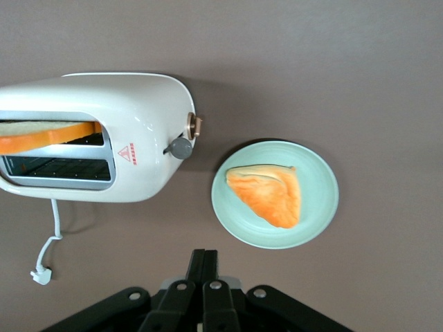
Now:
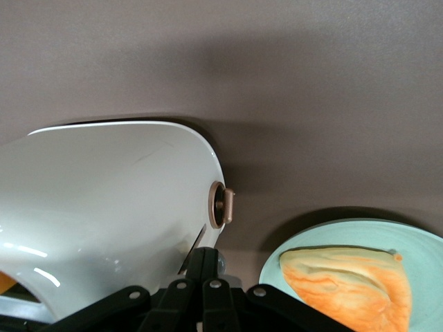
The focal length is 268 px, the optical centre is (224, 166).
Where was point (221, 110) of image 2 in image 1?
[197, 72]
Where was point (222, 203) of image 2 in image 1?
[194, 125]
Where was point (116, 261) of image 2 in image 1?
[148, 121]
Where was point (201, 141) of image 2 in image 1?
[183, 88]
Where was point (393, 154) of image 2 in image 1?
[290, 105]
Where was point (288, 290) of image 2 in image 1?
[230, 197]
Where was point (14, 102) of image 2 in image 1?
[49, 54]
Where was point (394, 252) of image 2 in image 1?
[292, 167]
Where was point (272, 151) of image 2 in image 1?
[225, 100]
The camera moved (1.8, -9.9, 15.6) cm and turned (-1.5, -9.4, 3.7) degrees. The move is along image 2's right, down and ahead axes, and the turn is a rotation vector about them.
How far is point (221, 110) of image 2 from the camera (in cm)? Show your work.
Match in image 1: (197, 72)
Lens distortion: small
Without the rotation = (197, 72) rotated by (1.5, 9.4, -3.7) degrees = (235, 65)
Shift in y = 65 - 110 = -45 px
Pixels from centre = 65 - 166 = -101 px
Depth = (focal length × move down - pixels from centre × move ahead) / shift = (268 × (-9.9) - (-101) × 15.6) / (-45) = (-2653.2 - (-1575.6)) / (-45) = -1077.6 / (-45) = 23.9 cm
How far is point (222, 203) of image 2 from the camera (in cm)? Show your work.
Match in image 1: (194, 125)
Lens distortion: small
Without the rotation = (194, 125) rotated by (1.5, 9.4, -3.7) degrees = (235, 119)
Shift in y = 119 - 203 = -84 px
Pixels from centre = 119 - 166 = -47 px
Depth = (focal length × move down - pixels from centre × move ahead) / shift = (268 × (-9.9) - (-47) × 15.6) / (-84) = (-2653.2 - (-733.2)) / (-84) = -1920 / (-84) = 22.9 cm
